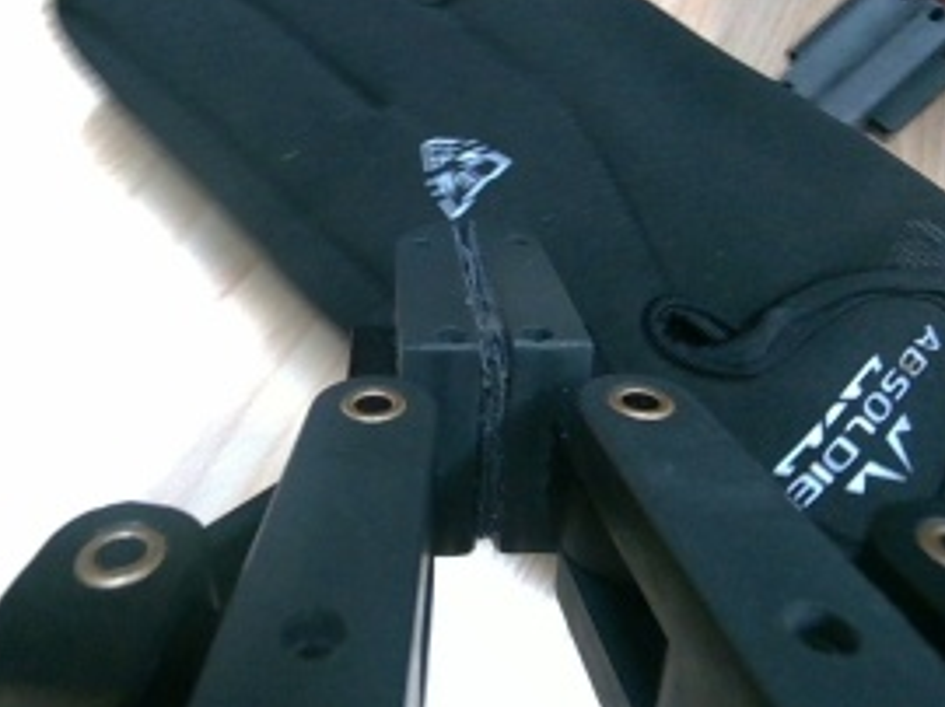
The real-world width of the small white logo located at x=463, y=166 is close to 1.2 centimeters.
The glove has a depth from the camera of 12.6 centimeters.
